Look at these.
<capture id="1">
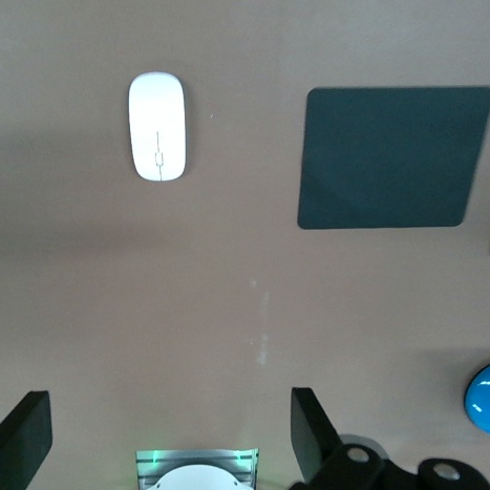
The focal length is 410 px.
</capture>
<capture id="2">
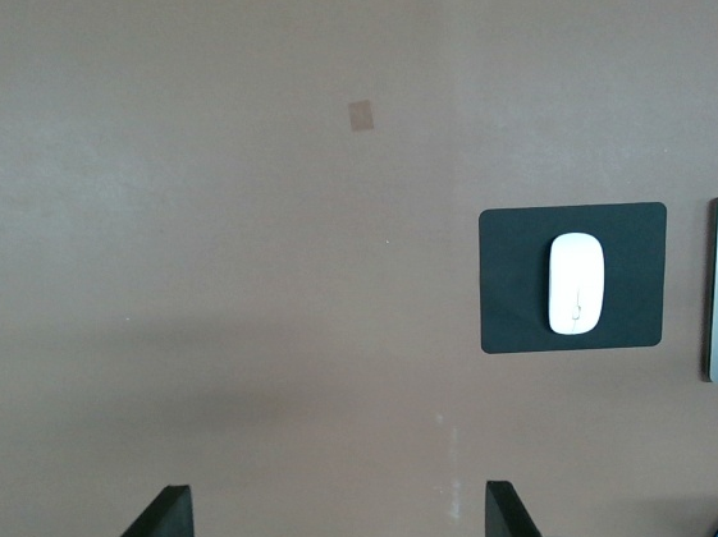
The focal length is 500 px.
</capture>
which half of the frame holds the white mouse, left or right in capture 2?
right

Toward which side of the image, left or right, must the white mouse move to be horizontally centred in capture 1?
right

